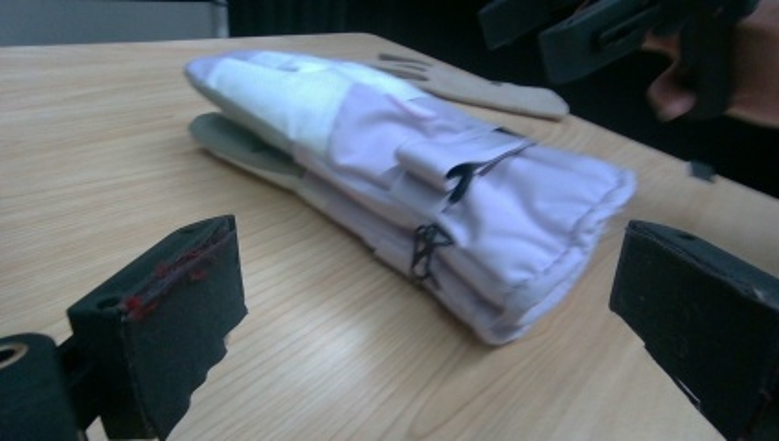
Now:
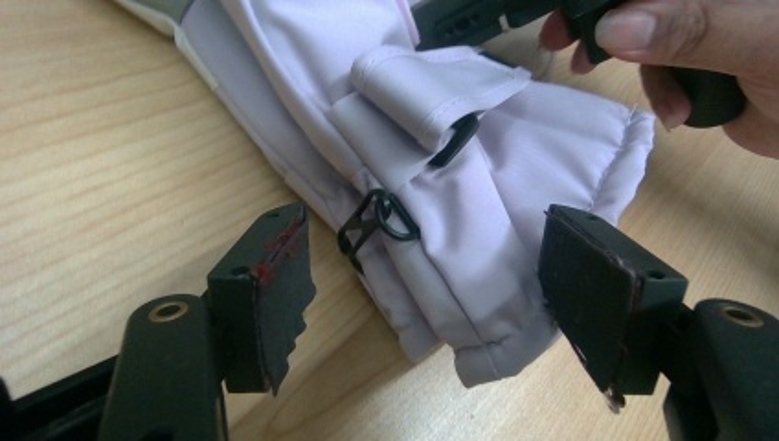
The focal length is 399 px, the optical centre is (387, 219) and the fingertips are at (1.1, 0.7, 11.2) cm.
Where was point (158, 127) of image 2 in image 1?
[295, 251]
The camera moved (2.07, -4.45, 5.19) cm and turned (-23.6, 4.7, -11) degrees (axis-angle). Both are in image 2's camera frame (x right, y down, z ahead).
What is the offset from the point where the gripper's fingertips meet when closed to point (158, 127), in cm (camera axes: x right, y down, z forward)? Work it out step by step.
Match in image 1: (295, 251)
Lens distortion: small
With the camera's turn undone = (295, 251) rotated by (23.6, -4.7, 11) degrees = (264, 57)
Parallax in x = 264 - 158 = 106 px
Pixels from centre = 264 - 387 = -123 px
Depth = (focal length × move right - pixels from centre × move ahead) / parallax = (399 × 2.07 - (-123) × 5.19) / 106 = (825.93 - (-638.37)) / 106 = 1464.3 / 106 = 13.8 cm
Right of the camera = (x - centre x) × depth / focal length = (158 - 387) × 13.8 / 399 = -7.9 cm
Down from the camera = (y - centre y) × depth / focal length = (127 - 219) × 13.8 / 399 = -3.2 cm
From the fingertips = (right, down, depth) - fingertips = (-7.9, -3.2, 13.8) - (1.1, 0.7, 11.2) = (-9.0, -3.9, 2.6) cm
Would closing now pinch that exact spot? no
